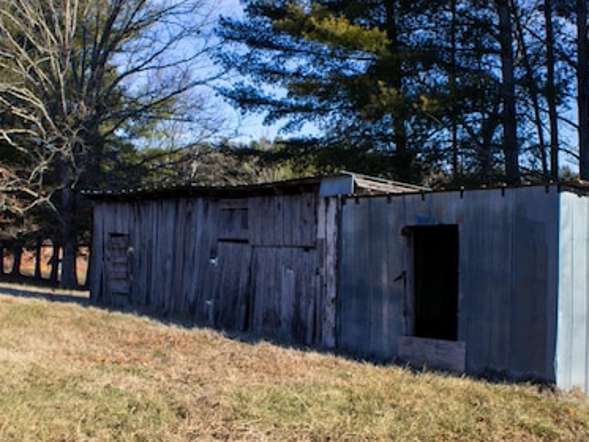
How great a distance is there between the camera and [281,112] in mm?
20682

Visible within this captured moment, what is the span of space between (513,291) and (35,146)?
70.0 feet

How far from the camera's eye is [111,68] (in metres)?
27.1

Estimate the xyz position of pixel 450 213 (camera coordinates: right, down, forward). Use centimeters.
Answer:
(215, -10, 994)

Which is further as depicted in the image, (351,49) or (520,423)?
(351,49)

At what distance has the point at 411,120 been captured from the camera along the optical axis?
18.5 m

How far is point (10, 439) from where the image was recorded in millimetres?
5459

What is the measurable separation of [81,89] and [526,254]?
20586 mm

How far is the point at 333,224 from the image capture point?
11847 millimetres

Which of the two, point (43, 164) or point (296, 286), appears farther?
point (43, 164)

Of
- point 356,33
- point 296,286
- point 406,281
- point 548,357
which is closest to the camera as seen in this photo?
point 548,357

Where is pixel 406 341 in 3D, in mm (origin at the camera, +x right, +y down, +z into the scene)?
(1629, 1750, 10528)

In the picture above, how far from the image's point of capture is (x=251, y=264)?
13.6 meters

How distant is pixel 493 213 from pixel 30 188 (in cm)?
2001

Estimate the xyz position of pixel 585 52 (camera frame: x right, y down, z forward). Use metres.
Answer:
(7.17, -4.15, 17.73)

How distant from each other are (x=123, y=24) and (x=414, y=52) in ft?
42.0

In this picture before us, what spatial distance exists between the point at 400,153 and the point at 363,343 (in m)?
9.07

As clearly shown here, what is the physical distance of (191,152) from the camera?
25.5 meters

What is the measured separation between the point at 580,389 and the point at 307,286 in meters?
4.99

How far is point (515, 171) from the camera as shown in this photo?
18.3 meters

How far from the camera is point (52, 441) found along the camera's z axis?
18.1 ft

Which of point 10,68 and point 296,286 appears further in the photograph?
point 10,68

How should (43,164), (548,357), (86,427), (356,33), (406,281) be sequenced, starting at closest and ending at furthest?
(86,427), (548,357), (406,281), (356,33), (43,164)
